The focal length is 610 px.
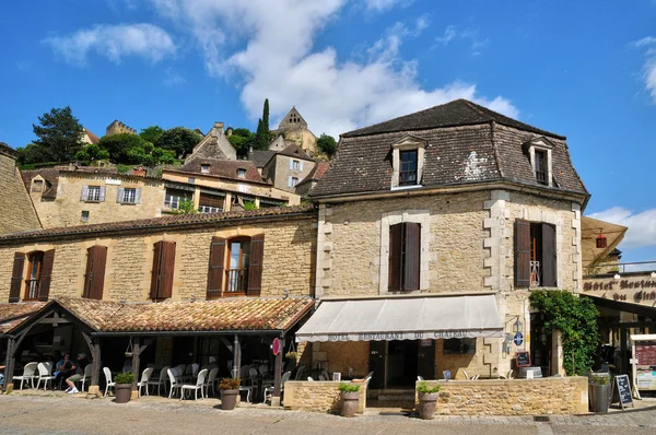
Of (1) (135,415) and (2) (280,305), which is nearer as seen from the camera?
(1) (135,415)

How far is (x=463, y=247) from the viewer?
599 inches

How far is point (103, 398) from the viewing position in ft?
53.5

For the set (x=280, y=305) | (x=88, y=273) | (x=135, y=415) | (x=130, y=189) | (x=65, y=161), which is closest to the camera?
(x=135, y=415)

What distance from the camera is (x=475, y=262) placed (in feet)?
49.3

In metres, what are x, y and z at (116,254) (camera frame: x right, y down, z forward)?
(-7.05, 1.22, 20.27)

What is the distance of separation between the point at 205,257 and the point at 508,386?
10.1 meters

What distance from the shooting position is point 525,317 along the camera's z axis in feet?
48.6

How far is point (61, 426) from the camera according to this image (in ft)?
40.2

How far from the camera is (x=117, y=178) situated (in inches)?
1713

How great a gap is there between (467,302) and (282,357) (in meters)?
5.05

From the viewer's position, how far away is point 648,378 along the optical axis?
14.3 meters

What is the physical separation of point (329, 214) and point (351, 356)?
153 inches

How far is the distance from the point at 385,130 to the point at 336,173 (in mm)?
1832

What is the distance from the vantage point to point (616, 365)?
16.5m

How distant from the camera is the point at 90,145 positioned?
67250mm

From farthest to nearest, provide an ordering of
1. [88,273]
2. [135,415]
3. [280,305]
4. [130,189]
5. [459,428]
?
[130,189]
[88,273]
[280,305]
[135,415]
[459,428]

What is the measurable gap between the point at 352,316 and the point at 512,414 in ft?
14.5

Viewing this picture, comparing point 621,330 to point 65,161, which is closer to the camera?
point 621,330

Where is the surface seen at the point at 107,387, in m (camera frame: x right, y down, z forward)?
(-5.96, 4.60, 16.45)

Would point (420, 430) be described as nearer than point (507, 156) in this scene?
Yes

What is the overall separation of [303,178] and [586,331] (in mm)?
52247

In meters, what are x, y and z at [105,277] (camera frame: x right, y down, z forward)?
(-7.40, 1.98, 20.20)
